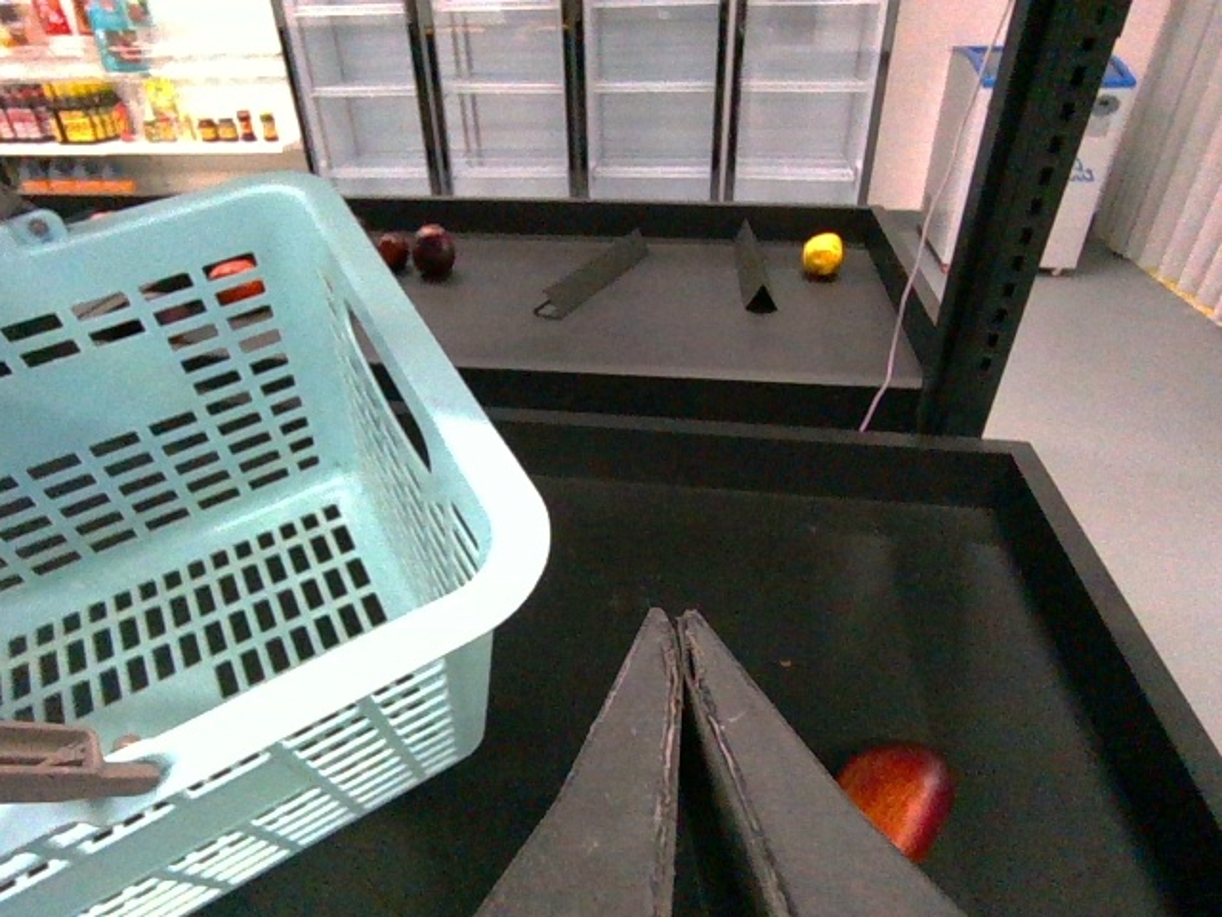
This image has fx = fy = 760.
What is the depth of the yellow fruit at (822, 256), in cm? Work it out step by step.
True span ≈ 7.8 cm
Endpoints: (822, 234), (822, 281)
Span in the image = 281 - 234 = 47 px
Distance = focal length · true span / span in the image = 760 · 7.8 / 47 = 126.1 cm
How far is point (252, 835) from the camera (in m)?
0.281
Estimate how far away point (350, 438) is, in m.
0.468
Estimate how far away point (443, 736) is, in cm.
31.1
